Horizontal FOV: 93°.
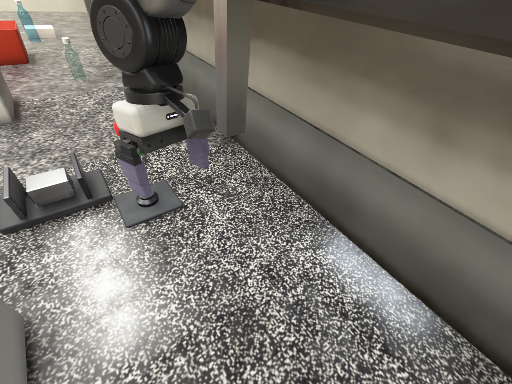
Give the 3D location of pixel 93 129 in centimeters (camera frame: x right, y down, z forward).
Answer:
(-58.3, -22.4, 87.7)

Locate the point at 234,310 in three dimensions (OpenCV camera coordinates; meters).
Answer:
(-0.040, 0.220, 0.452)

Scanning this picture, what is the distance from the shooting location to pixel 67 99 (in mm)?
1036

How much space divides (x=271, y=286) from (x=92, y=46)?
201.0cm

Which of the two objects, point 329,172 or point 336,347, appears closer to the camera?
point 336,347

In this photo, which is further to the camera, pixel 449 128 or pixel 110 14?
pixel 449 128

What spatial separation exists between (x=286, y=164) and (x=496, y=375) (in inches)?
44.27

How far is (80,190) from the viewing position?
2.023ft

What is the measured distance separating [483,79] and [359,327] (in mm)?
705

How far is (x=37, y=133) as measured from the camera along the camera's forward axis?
82.8cm

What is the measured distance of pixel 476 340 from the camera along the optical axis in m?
0.871

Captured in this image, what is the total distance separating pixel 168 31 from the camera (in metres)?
0.259

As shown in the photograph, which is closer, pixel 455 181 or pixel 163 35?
pixel 163 35

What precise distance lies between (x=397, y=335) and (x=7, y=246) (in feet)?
2.600

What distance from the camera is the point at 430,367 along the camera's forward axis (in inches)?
16.16

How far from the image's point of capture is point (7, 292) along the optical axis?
0.443 meters

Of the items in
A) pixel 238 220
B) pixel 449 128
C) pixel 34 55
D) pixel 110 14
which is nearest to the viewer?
pixel 110 14

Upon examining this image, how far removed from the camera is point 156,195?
0.623 meters

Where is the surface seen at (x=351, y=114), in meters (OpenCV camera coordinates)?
(0.385, -0.312, 0.984)

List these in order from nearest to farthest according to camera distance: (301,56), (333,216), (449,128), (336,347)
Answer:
(336,347), (449,128), (301,56), (333,216)

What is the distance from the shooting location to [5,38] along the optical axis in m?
1.200

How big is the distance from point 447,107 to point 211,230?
768mm

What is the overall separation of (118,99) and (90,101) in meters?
0.107
